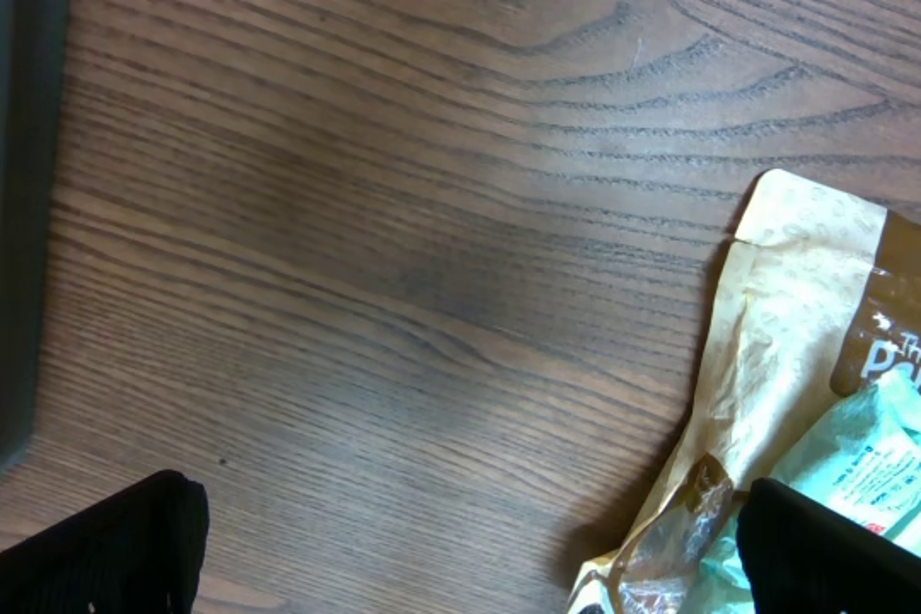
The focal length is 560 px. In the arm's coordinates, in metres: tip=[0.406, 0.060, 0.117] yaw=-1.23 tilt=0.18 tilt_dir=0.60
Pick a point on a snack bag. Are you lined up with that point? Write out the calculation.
Snack bag: pixel (858, 297)
Going straight down, the gripper lands at: (476, 307)
Gap right in the picture ≈ 0.131 m
Gap up in the picture ≈ 0.012 m
Picture right, in the arm's axes = (cos(yaw), sin(yaw)) = (cos(-1.23), sin(-1.23)) = (0.334, -0.942)
Picture up, in the arm's axes = (-sin(yaw), cos(yaw)) = (0.942, 0.334)
Move = gap right · picture right + gap up · picture up = 0.131 · (0.334, -0.942) + 0.012 · (0.942, 0.334) = (0.055, -0.119) m
Target = tip + move = (0.406, 0.060) + (0.055, -0.119) = (0.461, -0.059) m
Distance to move = √(0.055² + (-0.119)²) = 0.131 m
Lined up (within 0.02 m)? 0.131 ≥ 0.02, so no
